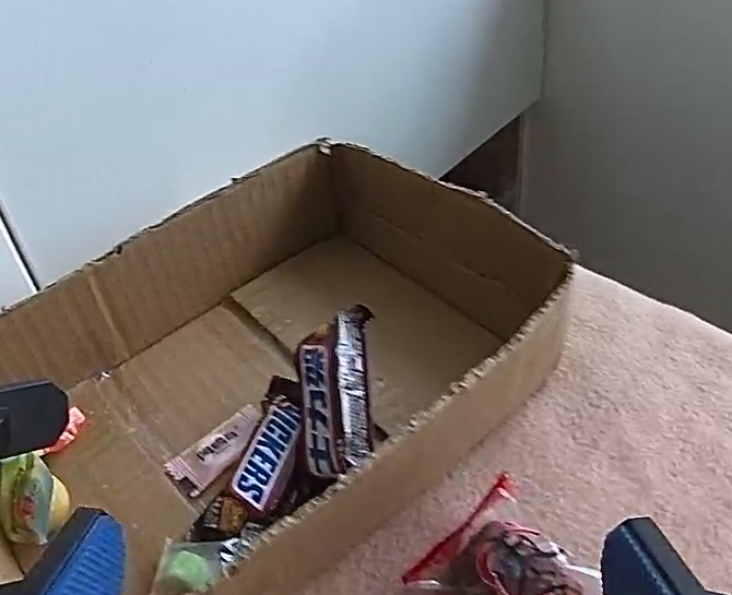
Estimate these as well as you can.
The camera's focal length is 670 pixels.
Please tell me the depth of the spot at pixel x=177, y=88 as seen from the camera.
About 15 inches
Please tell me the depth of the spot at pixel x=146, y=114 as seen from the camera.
About 14 inches
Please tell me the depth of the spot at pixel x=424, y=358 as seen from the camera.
About 12 inches
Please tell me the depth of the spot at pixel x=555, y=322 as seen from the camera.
About 10 inches
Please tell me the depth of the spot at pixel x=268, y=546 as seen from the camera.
About 7 inches
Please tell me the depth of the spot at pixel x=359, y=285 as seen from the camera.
About 14 inches
